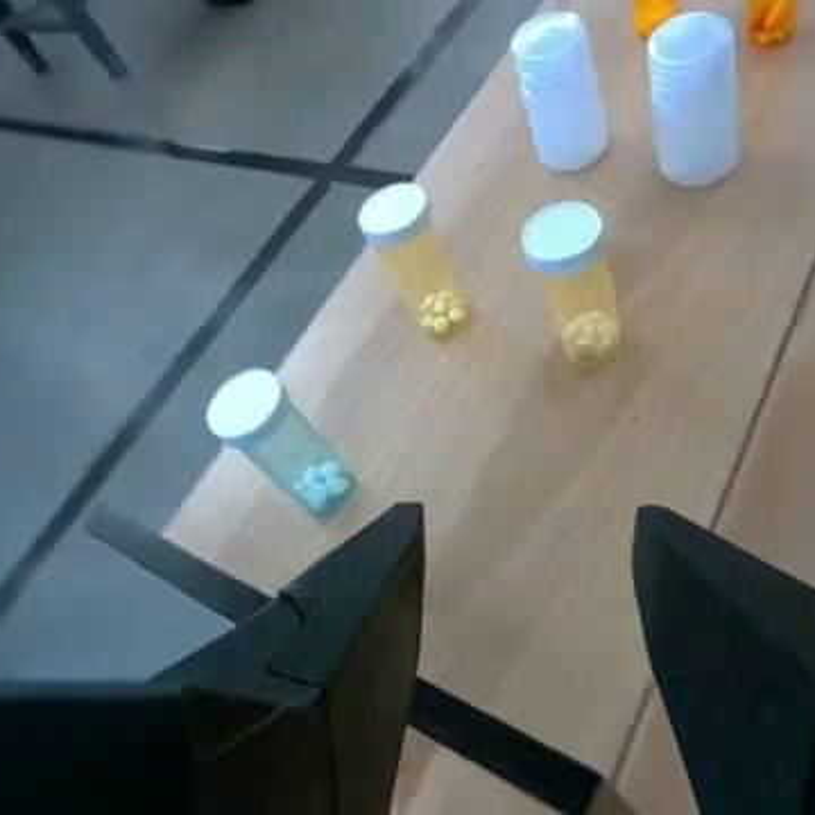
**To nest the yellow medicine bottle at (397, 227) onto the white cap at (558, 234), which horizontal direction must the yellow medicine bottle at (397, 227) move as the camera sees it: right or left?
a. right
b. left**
a. right

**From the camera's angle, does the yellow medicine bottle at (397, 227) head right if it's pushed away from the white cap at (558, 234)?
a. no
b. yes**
a. no

